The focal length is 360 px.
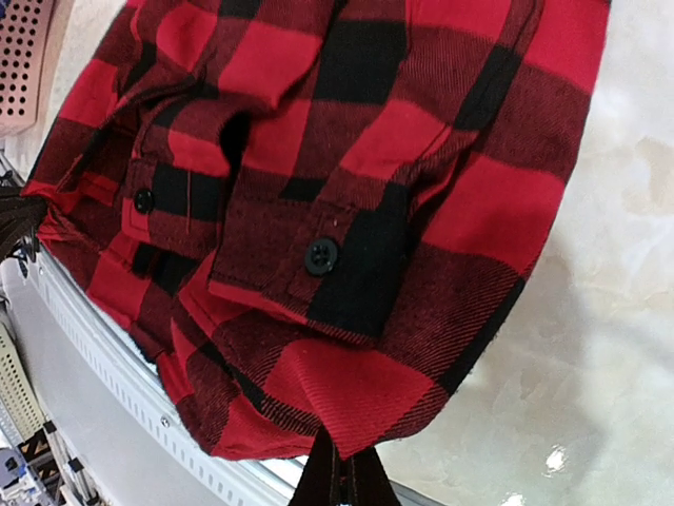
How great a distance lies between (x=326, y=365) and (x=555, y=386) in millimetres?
101

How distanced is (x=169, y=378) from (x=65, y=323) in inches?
12.04

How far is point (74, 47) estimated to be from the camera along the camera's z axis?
0.836 ft

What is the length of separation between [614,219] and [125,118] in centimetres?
25.1

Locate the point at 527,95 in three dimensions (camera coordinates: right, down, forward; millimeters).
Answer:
(65, -54, 104)

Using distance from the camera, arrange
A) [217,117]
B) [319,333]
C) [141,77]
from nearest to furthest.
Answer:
[319,333] < [217,117] < [141,77]

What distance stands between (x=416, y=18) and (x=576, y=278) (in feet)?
0.380

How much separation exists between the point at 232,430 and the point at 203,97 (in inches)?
5.86

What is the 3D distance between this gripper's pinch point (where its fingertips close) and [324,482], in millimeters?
29

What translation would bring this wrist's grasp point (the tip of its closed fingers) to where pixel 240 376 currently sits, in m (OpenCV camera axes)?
(-0.032, -0.014, 0.011)

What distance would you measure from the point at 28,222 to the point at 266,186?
15.5 cm

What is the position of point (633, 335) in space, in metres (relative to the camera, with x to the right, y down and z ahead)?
(0.117, 0.033, 0.107)

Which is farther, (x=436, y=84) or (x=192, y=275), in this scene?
(x=192, y=275)

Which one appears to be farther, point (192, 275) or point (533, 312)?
point (192, 275)

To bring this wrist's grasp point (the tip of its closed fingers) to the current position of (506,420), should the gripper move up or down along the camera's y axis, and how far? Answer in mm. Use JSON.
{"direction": "down", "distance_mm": 22}

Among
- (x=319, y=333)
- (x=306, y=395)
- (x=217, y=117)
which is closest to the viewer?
(x=306, y=395)

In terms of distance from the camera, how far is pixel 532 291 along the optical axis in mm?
125

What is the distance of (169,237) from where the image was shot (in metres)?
0.167

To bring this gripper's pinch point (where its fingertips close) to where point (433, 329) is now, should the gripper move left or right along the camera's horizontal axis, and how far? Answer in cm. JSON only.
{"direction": "right", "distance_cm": 2.7}

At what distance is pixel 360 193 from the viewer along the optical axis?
12.2 centimetres

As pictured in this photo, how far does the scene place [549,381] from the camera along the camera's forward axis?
0.125 m

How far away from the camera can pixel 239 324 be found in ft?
0.407

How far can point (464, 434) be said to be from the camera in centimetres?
14.6

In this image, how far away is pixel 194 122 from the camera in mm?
147

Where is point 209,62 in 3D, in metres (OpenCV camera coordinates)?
(-0.065, -0.094, 0.155)

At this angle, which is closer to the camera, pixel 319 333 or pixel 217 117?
pixel 319 333

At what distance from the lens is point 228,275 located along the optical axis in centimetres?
13.7
